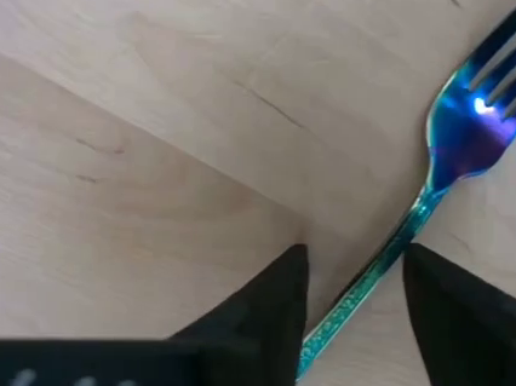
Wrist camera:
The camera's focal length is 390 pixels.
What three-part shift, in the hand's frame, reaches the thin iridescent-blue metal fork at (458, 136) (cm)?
3.0cm to the right; 3.2cm up; 1.2cm forward.
